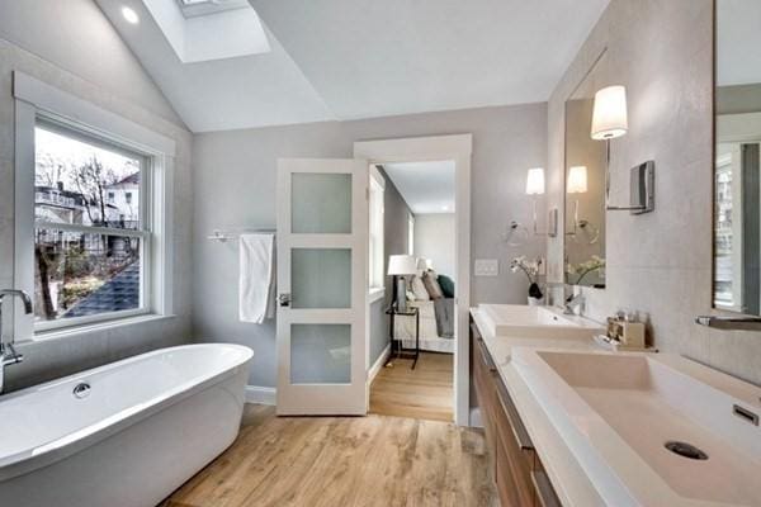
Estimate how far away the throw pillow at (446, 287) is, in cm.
523.6
